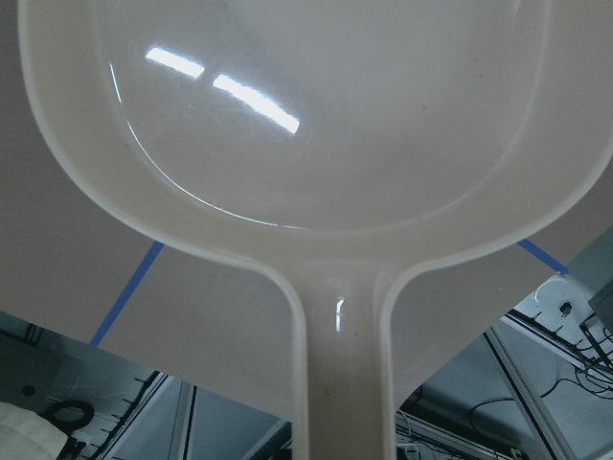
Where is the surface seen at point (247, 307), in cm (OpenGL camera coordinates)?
(-6.8, -8.6, -51.3)

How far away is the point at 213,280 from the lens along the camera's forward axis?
489 mm

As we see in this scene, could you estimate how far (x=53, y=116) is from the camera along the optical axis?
155mm

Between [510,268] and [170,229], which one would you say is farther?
[510,268]

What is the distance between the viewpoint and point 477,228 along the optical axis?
0.182 m

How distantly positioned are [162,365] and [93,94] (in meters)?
0.437

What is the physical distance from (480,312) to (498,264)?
7.3cm

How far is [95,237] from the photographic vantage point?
0.448 metres

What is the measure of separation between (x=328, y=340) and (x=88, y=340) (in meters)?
0.476

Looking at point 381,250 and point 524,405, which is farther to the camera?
point 524,405

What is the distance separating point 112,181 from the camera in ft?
0.552

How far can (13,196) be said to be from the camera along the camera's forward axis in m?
0.418

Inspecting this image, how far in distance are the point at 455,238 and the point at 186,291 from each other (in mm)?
375

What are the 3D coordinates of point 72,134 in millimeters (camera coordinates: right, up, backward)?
(-86, 36, -163)

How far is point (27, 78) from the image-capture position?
0.151 m

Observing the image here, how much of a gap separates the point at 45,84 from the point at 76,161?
36 millimetres

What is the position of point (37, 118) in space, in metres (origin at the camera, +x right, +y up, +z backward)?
(-0.088, 0.038, -0.146)

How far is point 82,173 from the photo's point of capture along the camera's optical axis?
14.6 centimetres

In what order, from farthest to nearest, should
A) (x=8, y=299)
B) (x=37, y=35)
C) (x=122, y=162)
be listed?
(x=8, y=299) → (x=122, y=162) → (x=37, y=35)

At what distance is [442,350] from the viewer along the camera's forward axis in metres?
0.573

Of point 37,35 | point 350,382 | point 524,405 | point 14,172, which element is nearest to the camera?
point 350,382

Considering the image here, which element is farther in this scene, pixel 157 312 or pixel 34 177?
pixel 157 312

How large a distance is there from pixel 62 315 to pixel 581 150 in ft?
1.709
